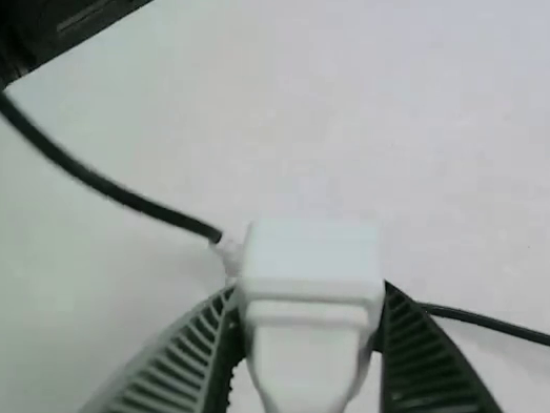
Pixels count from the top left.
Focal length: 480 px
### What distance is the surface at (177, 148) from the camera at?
20.4 cm.

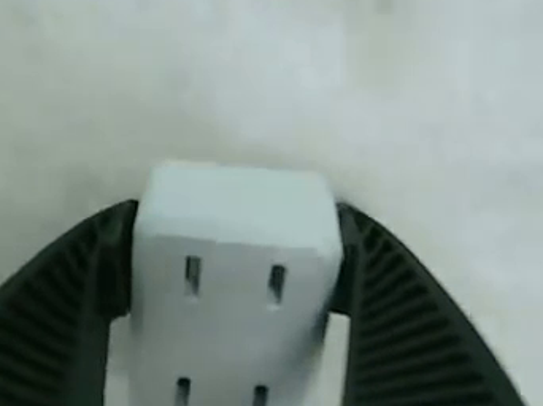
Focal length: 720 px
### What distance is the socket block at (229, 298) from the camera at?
12.2 cm.

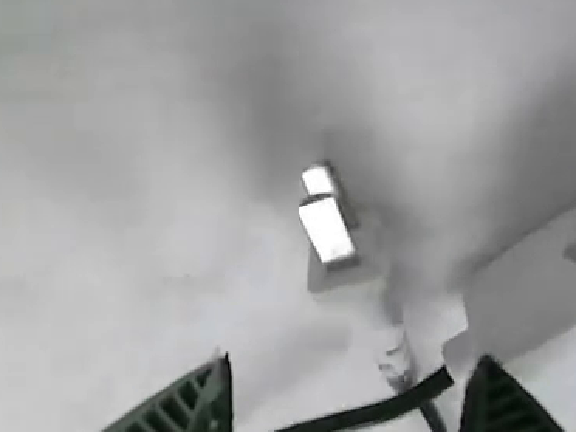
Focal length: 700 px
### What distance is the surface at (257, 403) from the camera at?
16.3 cm.

